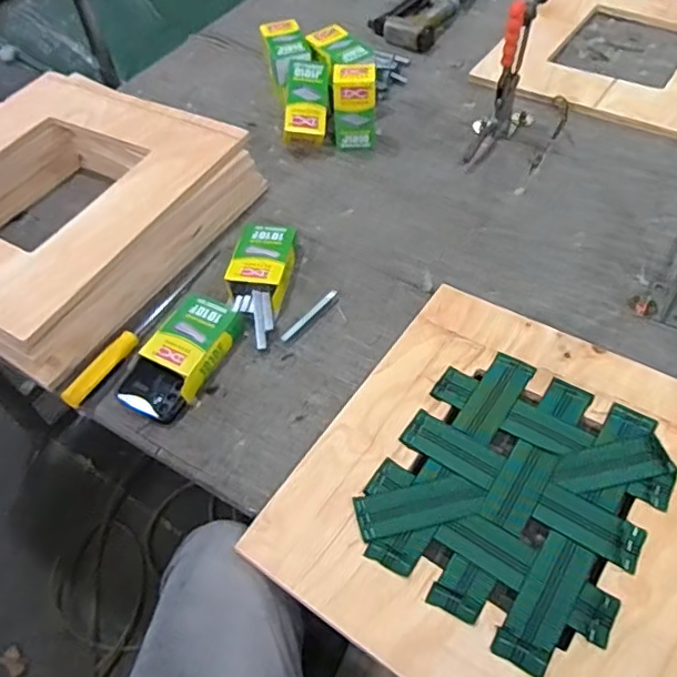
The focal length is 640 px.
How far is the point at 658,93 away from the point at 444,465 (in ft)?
2.544

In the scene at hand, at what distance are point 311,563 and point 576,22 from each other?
1119mm

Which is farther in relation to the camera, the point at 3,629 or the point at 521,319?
the point at 3,629

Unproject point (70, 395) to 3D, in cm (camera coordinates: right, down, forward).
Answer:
(-31.1, 6.6, 74.0)

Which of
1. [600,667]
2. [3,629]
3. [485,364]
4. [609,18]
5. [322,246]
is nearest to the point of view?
[600,667]

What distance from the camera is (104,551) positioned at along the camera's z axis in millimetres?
1195

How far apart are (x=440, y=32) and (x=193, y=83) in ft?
1.573

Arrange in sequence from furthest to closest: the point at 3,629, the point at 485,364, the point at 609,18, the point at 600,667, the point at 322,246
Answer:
1. the point at 609,18
2. the point at 3,629
3. the point at 322,246
4. the point at 485,364
5. the point at 600,667

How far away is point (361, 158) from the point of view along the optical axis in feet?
3.363

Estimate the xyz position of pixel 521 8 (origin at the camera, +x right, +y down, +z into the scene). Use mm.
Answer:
(254, -460, 889)

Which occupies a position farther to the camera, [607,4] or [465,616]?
[607,4]

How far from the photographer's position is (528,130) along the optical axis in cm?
103.5

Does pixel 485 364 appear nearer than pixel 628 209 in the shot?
Yes

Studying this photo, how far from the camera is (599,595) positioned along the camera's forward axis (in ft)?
1.894

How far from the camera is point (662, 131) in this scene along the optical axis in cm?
100.2

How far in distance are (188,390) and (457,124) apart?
635mm

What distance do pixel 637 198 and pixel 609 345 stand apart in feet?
0.947

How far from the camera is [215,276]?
0.895m

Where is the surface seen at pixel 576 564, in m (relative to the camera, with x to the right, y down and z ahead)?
(0.223, 0.212, 0.598)

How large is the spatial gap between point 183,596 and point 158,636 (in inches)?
1.57

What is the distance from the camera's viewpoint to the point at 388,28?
1.210 metres

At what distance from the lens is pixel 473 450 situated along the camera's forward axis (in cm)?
67.8

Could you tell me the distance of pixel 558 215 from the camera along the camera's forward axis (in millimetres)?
918
